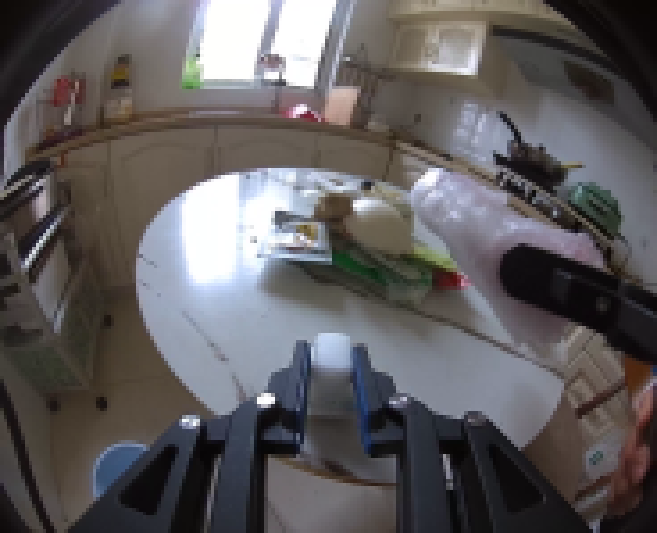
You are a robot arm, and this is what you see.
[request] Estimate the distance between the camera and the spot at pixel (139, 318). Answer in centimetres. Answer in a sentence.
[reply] I'd say 101.5 centimeters.
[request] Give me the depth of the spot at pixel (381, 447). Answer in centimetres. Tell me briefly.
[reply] About 6.4 centimeters from the camera.
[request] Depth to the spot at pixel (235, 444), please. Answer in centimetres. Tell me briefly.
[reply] Depth: 5.4 centimeters.
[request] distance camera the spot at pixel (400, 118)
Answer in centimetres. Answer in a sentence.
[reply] The depth is 190.5 centimeters.
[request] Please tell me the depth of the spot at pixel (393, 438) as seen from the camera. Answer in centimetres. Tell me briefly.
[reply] 6.3 centimeters from the camera.
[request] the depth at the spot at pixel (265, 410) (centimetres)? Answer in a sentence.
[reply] I'd estimate 7.0 centimeters.
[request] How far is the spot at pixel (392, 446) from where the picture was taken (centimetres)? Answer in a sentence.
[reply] It's about 6.4 centimeters away.
